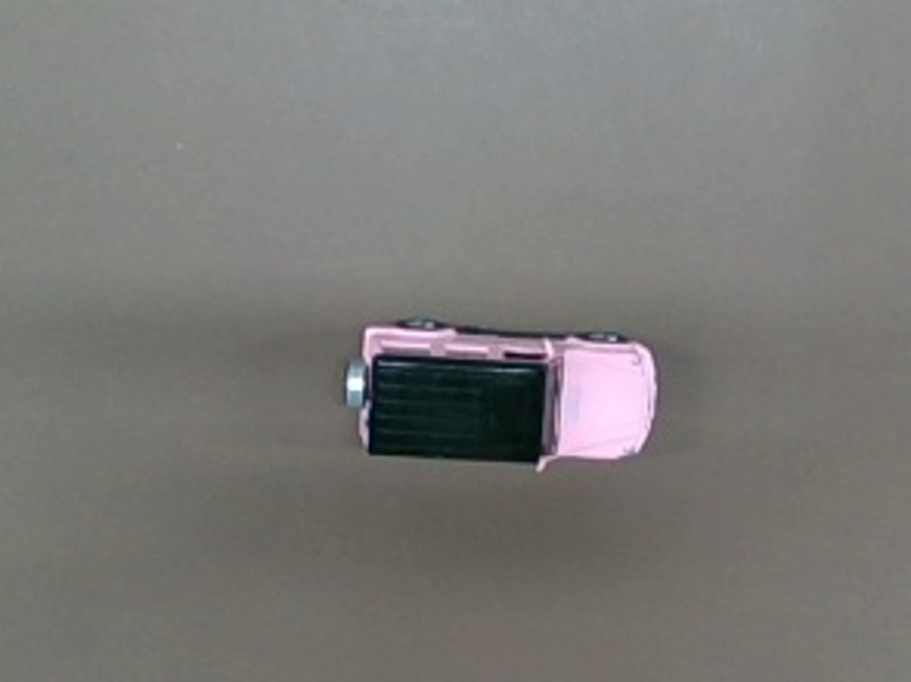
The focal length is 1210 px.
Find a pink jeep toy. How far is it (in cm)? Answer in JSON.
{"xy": [432, 389], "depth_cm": 49.0}
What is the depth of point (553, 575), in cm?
55.2
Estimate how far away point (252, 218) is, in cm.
52.2
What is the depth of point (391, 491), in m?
0.54
